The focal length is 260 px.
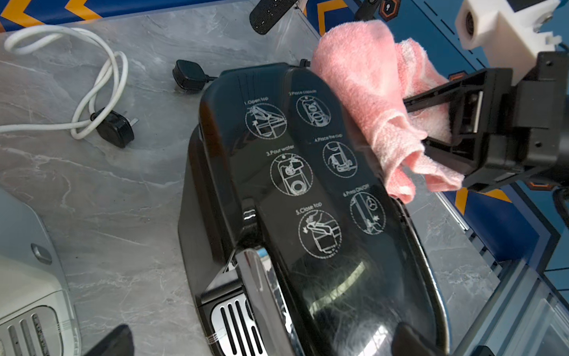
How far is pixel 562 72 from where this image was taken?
0.166 m

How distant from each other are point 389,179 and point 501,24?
159mm

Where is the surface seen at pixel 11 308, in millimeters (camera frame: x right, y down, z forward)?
(-251, 113, 220)

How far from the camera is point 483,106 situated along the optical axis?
0.617ft

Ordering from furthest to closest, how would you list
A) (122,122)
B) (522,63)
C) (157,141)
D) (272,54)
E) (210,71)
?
(272,54) → (210,71) → (157,141) → (122,122) → (522,63)

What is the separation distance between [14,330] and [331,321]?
0.971 ft

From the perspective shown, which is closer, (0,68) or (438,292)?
(438,292)

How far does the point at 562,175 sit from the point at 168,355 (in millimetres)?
367

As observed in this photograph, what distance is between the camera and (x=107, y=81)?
380 mm

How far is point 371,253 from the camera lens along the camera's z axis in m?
0.132

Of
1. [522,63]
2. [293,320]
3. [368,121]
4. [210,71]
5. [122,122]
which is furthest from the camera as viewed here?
[210,71]

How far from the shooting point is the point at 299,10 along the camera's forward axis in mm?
637

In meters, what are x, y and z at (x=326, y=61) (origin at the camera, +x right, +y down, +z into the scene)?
(0.031, -0.081, 0.203)

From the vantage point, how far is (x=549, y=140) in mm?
162

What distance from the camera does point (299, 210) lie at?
0.421ft

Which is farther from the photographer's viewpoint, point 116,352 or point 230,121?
point 230,121

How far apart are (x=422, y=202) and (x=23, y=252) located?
0.563m

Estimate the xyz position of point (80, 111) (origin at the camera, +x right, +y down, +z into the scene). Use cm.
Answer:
(-28.0, -8.4, 34.5)

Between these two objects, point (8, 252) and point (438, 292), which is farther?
point (8, 252)

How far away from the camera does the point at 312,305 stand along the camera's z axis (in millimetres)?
114

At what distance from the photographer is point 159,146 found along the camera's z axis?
1.206 feet

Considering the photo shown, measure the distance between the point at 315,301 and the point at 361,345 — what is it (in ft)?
0.090

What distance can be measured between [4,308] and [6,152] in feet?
0.589
